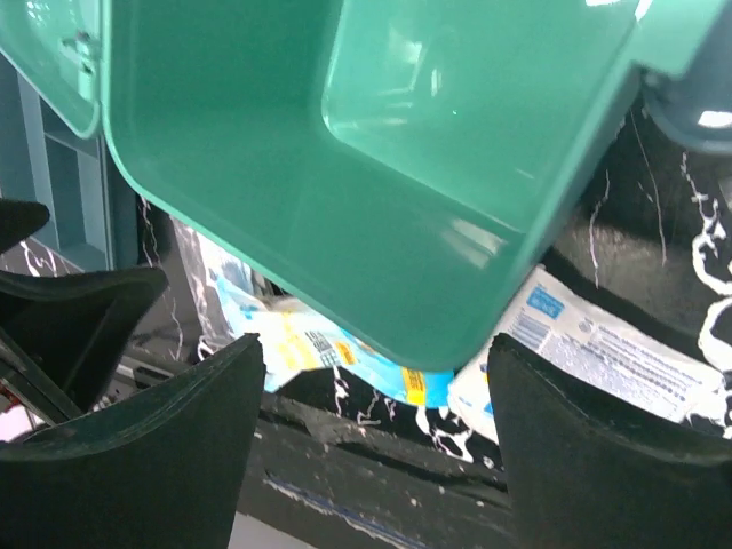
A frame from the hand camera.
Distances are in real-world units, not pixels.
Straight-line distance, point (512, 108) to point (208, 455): 0.193 m.
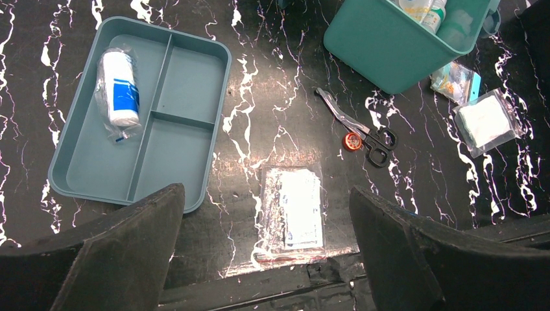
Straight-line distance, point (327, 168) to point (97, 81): 0.298 m.
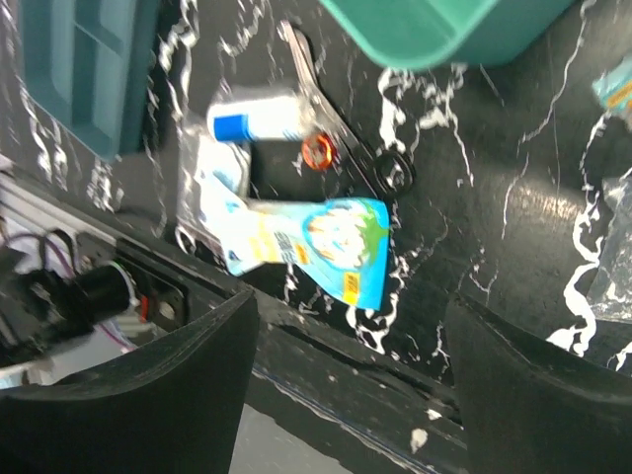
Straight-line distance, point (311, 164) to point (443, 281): 0.128 m.
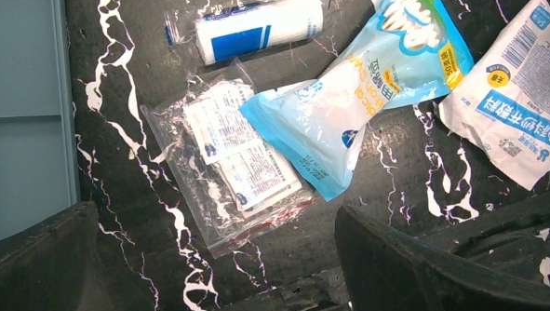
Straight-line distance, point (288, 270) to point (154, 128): 0.151 m.
